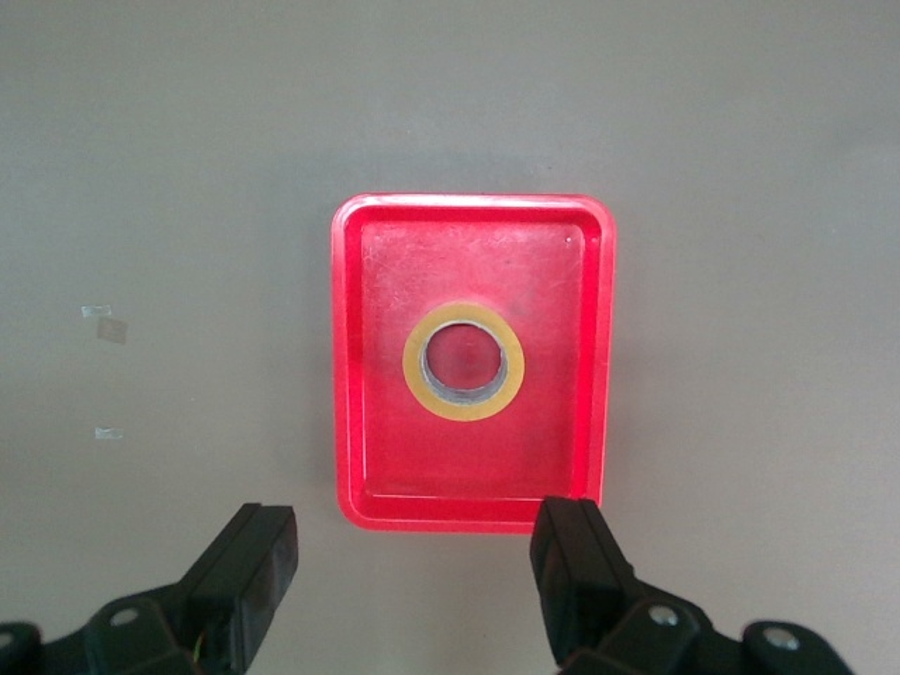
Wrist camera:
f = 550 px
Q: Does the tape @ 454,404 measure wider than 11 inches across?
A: No.
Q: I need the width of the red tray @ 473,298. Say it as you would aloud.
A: Ten inches.
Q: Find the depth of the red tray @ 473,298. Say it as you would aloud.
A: Twenty-one inches.
